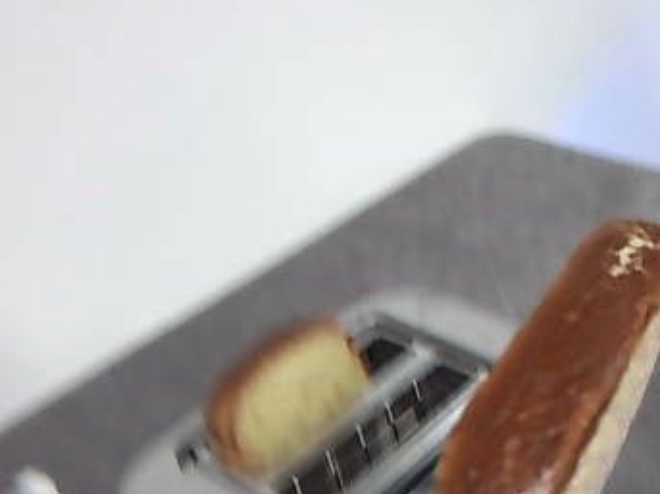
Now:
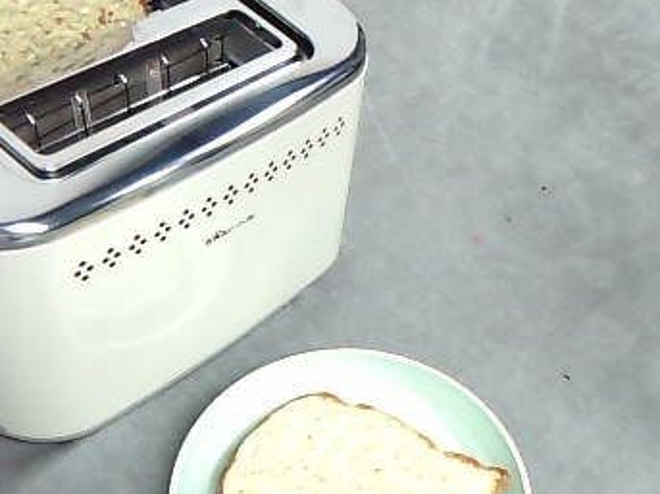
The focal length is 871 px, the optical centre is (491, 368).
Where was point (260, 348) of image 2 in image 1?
out of view
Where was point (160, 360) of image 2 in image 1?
out of view
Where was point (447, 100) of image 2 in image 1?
hidden
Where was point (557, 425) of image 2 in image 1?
out of view
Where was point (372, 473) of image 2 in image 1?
out of view
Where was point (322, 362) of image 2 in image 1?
out of view
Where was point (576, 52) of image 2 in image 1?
out of view
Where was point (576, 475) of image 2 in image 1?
out of view
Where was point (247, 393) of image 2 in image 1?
out of view
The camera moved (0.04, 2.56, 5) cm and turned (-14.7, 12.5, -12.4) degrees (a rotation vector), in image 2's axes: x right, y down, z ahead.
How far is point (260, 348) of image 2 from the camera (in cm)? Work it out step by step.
Same point in image 1: out of view, so can't triangulate
Depth ~ 55.6 cm
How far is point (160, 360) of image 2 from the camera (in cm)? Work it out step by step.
Same point in image 1: out of view, so can't triangulate
Depth ~ 48.2 cm
